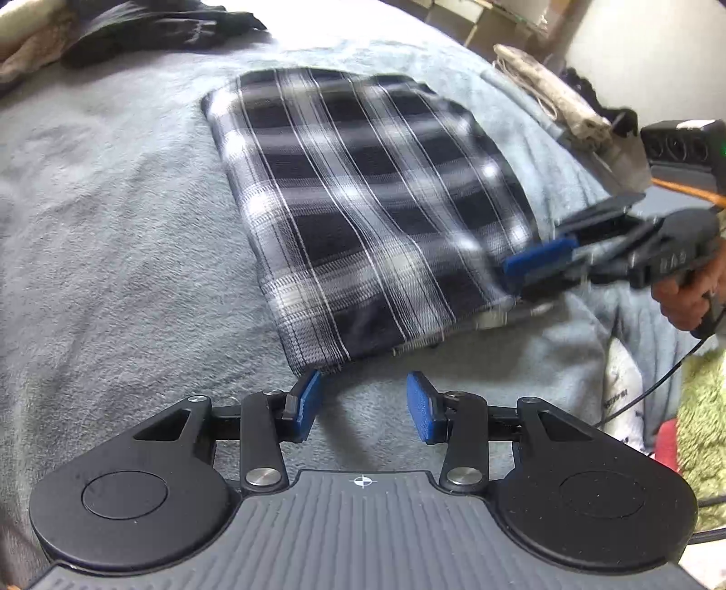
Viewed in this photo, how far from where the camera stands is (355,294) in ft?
0.548

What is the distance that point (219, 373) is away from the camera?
14.5cm

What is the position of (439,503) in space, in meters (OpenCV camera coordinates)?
(0.015, 0.040, 0.056)

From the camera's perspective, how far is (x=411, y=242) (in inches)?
7.41

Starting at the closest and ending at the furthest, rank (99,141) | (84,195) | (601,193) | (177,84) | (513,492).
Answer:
(513,492) < (84,195) < (99,141) < (177,84) < (601,193)

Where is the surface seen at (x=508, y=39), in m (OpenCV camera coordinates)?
(0.713, -1.265, 1.178)

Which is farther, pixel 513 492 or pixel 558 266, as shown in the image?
pixel 558 266

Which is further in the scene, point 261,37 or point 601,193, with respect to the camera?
point 601,193

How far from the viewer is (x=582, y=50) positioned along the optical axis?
1.036m

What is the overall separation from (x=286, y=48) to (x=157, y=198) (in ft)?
1.045

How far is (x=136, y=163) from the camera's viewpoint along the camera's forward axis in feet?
0.562

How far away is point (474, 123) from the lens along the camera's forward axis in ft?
0.922

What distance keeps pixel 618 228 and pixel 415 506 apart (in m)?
0.223

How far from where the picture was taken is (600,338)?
26.6 cm

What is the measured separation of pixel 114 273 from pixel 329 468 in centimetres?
14.3

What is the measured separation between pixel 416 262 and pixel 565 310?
165 mm

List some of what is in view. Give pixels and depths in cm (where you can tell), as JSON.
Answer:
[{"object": "green fluffy cloth", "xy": [703, 430]}, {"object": "folded dark plaid garment", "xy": [363, 204], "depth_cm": 19.5}, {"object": "grey blanket", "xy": [113, 226], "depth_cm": 14.7}]

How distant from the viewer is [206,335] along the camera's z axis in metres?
0.150
